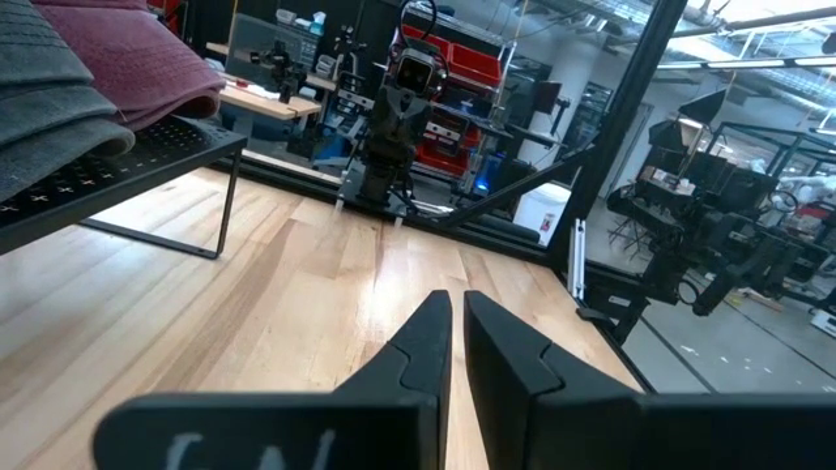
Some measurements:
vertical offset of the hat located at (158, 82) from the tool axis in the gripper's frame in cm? up 5.8
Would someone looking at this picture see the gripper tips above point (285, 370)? yes
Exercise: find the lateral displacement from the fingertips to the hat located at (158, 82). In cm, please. left 19.6
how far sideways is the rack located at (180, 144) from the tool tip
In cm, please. left 20.7
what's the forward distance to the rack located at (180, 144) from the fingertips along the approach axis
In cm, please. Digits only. 25.1
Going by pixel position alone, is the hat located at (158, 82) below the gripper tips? no
